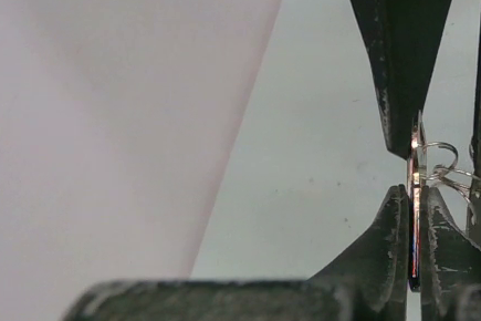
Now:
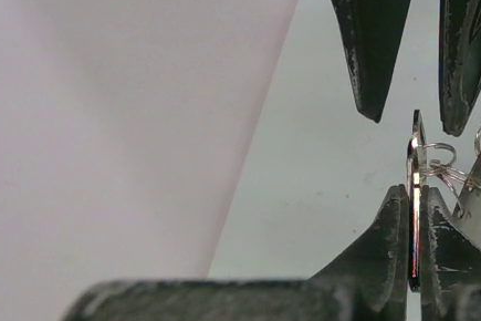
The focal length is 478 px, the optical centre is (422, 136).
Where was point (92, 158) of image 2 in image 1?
[73, 144]
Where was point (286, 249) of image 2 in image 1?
[276, 238]
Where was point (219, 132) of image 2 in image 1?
[206, 116]
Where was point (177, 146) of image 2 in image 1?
[163, 131]
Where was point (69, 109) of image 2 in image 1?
[47, 92]
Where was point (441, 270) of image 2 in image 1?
on the gripper
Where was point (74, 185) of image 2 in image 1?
[55, 172]
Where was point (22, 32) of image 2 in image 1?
out of view
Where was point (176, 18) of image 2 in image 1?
out of view
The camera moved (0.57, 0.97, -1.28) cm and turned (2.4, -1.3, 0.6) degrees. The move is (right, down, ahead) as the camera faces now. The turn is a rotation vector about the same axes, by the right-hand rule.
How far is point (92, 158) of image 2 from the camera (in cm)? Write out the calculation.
Match in image 1: (73, 144)
Lens distortion: small
With the camera's turn undone = (73, 144) rotated by (-2.4, 1.3, -0.6) degrees = (89, 167)
Parallax in y = 167 - 158 = 9 px, too small to triangulate
Estimated depth: about 58.6 cm
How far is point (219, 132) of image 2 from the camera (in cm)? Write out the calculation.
Match in image 1: (206, 116)
Lens distortion: small
With the camera's turn undone = (206, 116) rotated by (-2.4, 1.3, -0.6) degrees = (219, 138)
Parallax in y = 138 - 132 = 6 px, too small to triangulate
Estimated depth: about 71.4 cm
